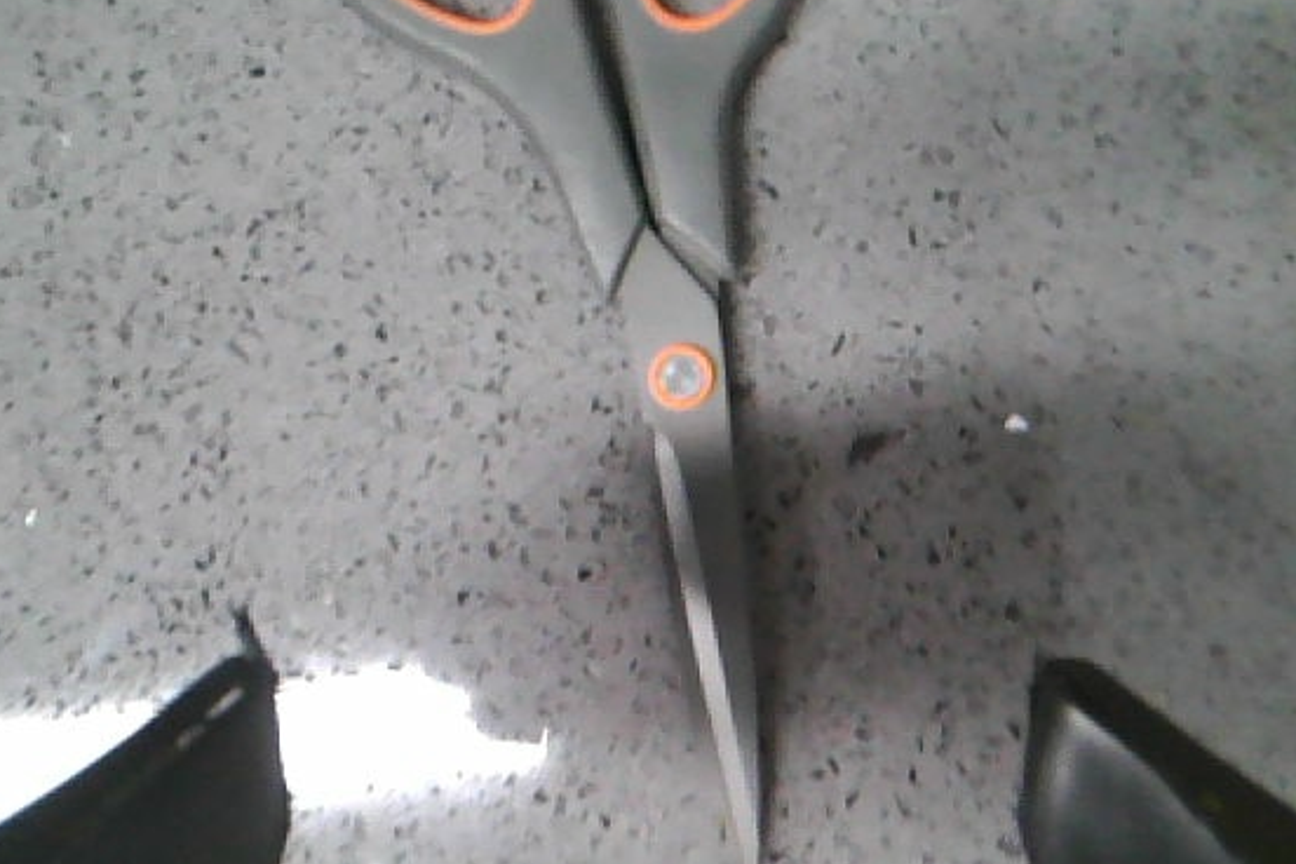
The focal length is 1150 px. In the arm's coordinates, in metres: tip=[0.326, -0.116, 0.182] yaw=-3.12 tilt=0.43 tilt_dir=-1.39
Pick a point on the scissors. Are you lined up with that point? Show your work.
Scissors: at (623, 97)
Going straight down, the gripper lands at: (705, 650)
Gap right in the picture ≈ -0.010 m
Gap up in the picture ≈ 0.090 m
Picture right, in the arm's axes = (cos(yaw), sin(yaw)) = (cos(-3.12), sin(-3.12)) = (-1.000, -0.022)
Picture up, in the arm's axes = (-sin(yaw), cos(yaw)) = (0.022, -1.000)
Move = gap right * picture right + gap up * picture up = -0.010 * (-1.000, -0.022) + 0.090 * (0.022, -1.000) = (0.012, -0.090) m
Goal = tip + move = (0.326, -0.116) + (0.012, -0.090) = (0.338, -0.206) m
Distance to move = sqrt(0.012^2 + (-0.090)^2) = 0.091 m
Lined up (within 0.02 m)? 0.091 >= 0.02, so no
